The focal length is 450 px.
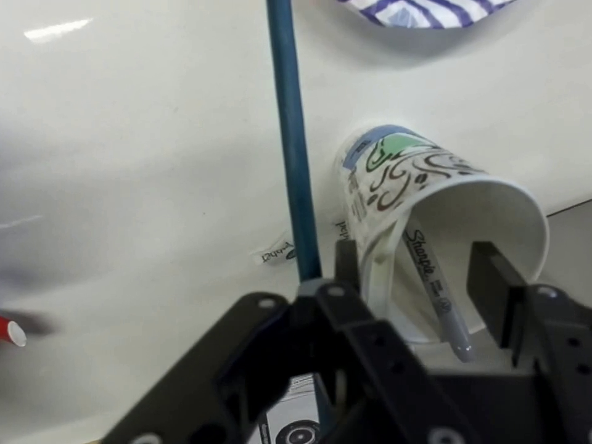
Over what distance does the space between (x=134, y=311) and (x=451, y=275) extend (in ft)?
0.698

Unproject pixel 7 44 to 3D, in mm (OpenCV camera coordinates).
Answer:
(-137, -85, 227)

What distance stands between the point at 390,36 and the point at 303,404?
0.974ft

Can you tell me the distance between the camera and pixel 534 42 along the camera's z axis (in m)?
0.262

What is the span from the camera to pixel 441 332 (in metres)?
0.214

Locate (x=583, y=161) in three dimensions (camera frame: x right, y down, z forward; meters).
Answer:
(0.207, -0.043, 0.312)

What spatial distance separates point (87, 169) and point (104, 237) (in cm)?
4.5

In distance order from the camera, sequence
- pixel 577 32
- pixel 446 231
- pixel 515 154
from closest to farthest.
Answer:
pixel 446 231
pixel 577 32
pixel 515 154

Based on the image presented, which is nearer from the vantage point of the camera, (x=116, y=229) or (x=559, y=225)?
(x=116, y=229)

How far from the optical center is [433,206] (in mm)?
235

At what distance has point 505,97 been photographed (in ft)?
0.912

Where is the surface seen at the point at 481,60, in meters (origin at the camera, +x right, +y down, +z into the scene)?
(0.111, -0.097, 0.263)

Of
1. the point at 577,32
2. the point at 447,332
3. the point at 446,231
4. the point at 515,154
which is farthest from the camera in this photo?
the point at 515,154

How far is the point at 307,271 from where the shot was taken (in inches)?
6.41

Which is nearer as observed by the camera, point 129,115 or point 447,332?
point 447,332

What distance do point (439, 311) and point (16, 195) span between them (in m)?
0.238

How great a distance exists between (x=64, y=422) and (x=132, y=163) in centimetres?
22.4

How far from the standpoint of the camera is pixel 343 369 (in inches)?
3.83

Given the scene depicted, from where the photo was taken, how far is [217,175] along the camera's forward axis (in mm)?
277

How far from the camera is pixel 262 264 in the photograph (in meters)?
0.315

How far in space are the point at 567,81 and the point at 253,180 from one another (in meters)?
0.210

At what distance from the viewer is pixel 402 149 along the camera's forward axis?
0.222m

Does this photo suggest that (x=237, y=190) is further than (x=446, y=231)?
Yes
